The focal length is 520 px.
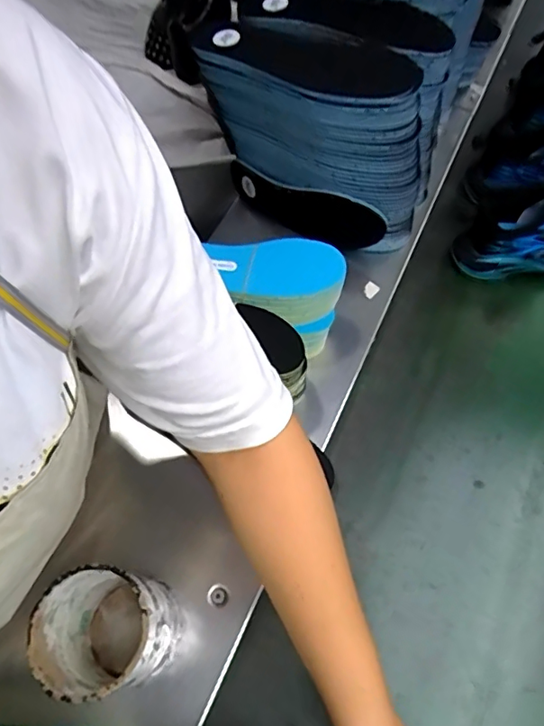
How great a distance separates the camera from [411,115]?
500 mm

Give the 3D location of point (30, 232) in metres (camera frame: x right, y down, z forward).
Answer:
(-0.092, -0.050, 0.198)

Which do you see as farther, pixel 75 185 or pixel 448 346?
pixel 448 346

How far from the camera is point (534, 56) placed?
2.553 feet

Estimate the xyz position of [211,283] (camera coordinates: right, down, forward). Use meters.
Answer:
(-0.031, -0.041, 0.270)

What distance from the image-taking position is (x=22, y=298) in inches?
8.36

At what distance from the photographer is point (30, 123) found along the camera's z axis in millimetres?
186

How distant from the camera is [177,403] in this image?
0.277m

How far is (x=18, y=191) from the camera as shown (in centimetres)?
19.0

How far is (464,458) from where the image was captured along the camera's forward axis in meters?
0.529

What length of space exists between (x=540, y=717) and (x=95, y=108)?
1.751ft

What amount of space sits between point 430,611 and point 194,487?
0.320m

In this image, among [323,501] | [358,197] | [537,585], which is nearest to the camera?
[323,501]

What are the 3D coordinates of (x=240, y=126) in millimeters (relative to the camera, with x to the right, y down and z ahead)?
(-35, -265, 584)

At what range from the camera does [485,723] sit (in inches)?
16.78

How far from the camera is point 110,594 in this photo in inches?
18.02

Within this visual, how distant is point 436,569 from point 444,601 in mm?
27

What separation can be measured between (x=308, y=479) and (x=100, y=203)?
191 mm

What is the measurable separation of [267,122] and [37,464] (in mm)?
452

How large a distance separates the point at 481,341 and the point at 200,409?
433mm

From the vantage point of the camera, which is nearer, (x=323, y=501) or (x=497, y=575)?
(x=323, y=501)

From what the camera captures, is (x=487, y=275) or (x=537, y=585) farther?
(x=487, y=275)

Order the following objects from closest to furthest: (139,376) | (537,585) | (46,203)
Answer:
(46,203)
(139,376)
(537,585)
